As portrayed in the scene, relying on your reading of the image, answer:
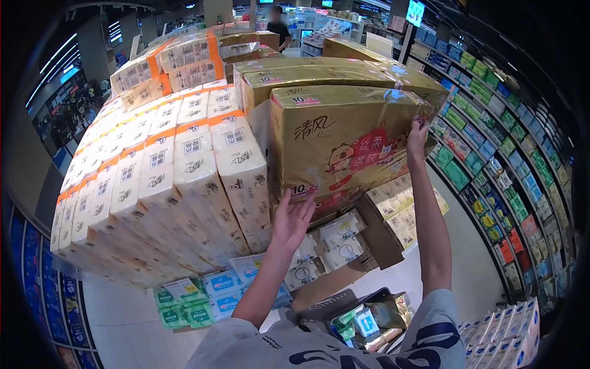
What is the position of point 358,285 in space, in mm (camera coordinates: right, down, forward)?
(519, 829, 1399)

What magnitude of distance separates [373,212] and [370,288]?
1.00 metres

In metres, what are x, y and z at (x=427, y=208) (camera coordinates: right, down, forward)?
(0.278, 0.043, 0.333)

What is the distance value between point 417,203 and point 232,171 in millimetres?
393

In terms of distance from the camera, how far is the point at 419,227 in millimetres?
345

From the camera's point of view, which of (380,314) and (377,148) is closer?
(377,148)

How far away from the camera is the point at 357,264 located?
920mm

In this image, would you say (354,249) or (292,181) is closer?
(292,181)

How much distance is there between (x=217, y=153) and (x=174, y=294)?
73.2cm

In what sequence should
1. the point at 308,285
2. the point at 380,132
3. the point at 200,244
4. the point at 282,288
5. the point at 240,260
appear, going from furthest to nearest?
the point at 308,285 → the point at 282,288 → the point at 240,260 → the point at 200,244 → the point at 380,132

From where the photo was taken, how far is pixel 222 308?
0.65m

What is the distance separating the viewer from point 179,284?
0.62m

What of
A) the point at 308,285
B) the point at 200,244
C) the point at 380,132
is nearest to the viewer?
the point at 380,132

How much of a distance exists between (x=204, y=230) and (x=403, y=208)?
0.77m

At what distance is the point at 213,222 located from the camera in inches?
16.39

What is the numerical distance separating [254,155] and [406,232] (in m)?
0.65

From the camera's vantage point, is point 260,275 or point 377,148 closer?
point 260,275

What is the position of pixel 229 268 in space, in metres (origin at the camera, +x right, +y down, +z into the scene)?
(-0.300, 0.355, 0.750)

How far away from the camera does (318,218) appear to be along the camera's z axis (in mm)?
751

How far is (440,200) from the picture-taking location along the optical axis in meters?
0.77

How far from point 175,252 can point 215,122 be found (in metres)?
0.39

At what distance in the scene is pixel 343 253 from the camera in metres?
0.80

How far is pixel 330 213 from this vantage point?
76.9 centimetres
